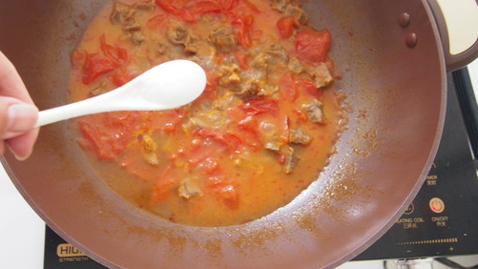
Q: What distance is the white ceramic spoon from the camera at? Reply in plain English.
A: Around 325 mm.
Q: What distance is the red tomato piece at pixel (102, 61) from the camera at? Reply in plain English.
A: Around 397 mm.
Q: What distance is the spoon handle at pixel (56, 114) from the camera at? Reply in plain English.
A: Around 297 mm.
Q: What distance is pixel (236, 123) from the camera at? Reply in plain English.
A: Around 393 mm.
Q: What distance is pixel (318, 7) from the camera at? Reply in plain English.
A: Around 425 mm.
